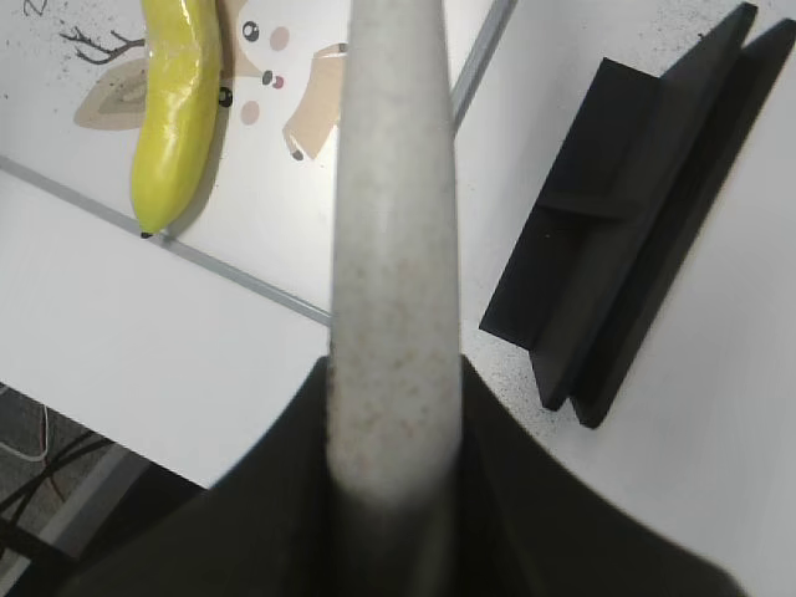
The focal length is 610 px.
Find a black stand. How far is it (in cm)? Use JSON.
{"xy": [620, 274], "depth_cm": 20.3}
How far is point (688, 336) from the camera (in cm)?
31.9
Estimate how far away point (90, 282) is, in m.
0.375
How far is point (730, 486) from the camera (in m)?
0.322
